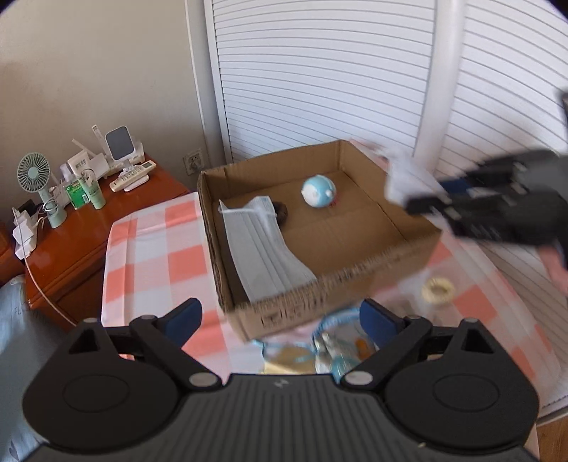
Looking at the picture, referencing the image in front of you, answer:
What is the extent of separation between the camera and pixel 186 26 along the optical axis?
649 millimetres

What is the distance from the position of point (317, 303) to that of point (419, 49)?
47.1cm

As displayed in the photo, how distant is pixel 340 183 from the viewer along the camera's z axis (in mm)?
444

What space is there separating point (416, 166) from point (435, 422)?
0.697 feet

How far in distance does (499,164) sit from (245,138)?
33.95 inches

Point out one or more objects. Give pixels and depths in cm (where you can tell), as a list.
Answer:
- yellowish ring (438,290)
- round blue soft toy (318,191): 36.9 cm
- pale blue face mask (263,245): 33.0 cm
- cardboard box (355,281): 25.6 cm
- wooden bedside table (89,227): 50.7 cm

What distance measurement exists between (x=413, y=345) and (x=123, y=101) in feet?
3.112

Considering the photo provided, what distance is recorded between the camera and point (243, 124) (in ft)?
2.862

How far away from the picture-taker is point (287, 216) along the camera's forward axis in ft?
1.279

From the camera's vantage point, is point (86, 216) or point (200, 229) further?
point (86, 216)

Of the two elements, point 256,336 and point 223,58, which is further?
point 223,58

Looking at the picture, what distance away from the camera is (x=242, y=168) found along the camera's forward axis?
0.406m

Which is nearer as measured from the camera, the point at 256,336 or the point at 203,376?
the point at 203,376

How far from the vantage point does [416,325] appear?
83mm

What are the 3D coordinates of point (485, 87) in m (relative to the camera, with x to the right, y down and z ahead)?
(0.325, -0.239, 0.274)

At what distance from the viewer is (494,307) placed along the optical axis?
0.267m

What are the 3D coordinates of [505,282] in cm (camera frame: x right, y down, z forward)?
(34.1, 6.8, 29.0)

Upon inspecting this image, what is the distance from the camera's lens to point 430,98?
36.0cm
